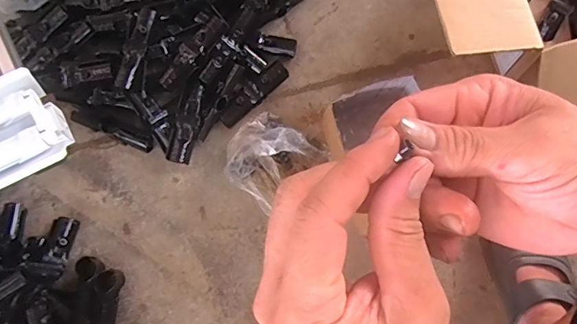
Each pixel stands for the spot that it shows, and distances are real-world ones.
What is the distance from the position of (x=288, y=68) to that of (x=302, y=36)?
70 mm

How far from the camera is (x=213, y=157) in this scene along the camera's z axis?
0.736 m

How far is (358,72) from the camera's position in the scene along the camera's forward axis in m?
0.771

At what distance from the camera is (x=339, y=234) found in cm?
18.3

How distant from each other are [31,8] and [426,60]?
657 mm

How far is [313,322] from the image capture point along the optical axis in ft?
0.595

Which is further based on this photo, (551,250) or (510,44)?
(510,44)

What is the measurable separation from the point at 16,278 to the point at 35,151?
20.6 cm

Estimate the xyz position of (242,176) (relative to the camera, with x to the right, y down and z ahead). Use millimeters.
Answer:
(-70, 21, 699)

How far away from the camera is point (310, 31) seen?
0.800 meters

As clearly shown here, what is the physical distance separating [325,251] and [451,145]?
8.0cm

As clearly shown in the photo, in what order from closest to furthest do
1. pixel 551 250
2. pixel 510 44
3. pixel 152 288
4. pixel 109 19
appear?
pixel 551 250, pixel 510 44, pixel 152 288, pixel 109 19

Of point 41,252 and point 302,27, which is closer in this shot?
point 41,252

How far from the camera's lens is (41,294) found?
0.654 m

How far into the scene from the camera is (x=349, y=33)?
0.796m

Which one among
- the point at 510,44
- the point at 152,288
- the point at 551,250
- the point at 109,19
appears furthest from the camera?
the point at 109,19

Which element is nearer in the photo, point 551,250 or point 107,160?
point 551,250

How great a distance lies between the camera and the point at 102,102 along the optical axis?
29.24 inches

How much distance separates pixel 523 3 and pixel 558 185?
0.532m

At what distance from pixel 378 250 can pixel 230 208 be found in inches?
20.81

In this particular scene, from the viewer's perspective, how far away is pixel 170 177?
727mm

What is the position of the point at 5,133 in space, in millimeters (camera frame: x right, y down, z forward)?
(-335, -34, 553)

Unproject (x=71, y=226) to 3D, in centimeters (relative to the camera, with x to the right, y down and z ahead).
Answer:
(-32.1, 9.6, 69.0)
